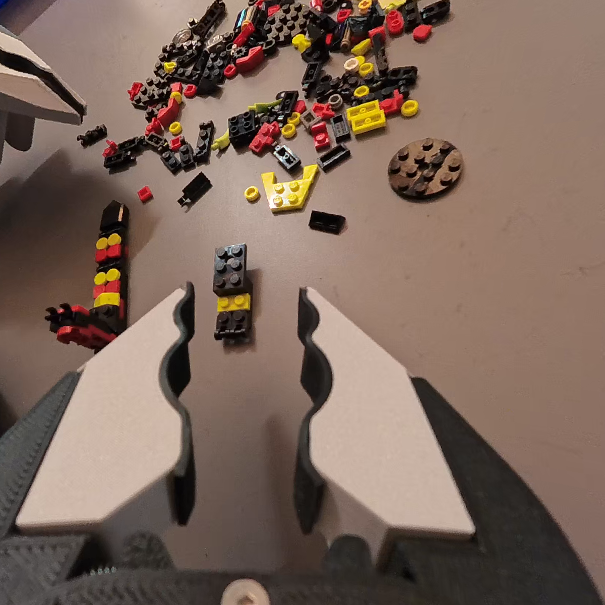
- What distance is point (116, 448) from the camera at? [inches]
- I'd say 2.7 in.
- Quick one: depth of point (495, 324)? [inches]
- I'd say 6.7 in.
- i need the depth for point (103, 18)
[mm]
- It's about 350 mm away.
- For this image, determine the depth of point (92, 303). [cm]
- It's 22.4 cm away.
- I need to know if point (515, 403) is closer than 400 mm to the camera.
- Yes
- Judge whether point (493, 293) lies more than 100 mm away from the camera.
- Yes
